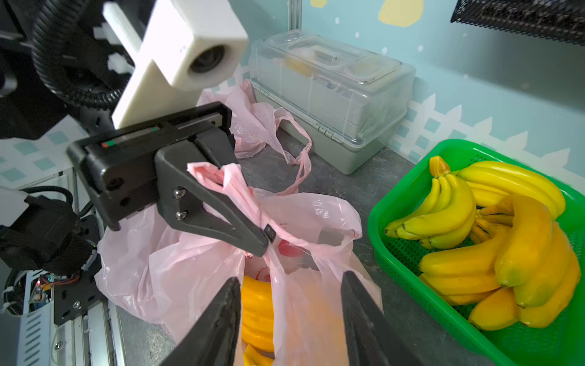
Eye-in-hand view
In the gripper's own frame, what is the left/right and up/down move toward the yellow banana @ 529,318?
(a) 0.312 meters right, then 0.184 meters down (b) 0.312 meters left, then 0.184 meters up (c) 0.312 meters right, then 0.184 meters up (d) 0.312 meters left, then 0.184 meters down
a

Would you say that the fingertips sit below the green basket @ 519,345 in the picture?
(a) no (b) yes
a

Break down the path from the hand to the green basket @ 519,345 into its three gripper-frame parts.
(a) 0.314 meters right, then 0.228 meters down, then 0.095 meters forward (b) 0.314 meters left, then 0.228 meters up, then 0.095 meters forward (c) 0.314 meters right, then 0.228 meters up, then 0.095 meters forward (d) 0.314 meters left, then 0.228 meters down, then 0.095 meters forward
a

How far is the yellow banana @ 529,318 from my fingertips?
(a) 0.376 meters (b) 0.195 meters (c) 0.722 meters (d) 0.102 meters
a

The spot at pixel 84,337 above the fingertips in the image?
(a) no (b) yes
a

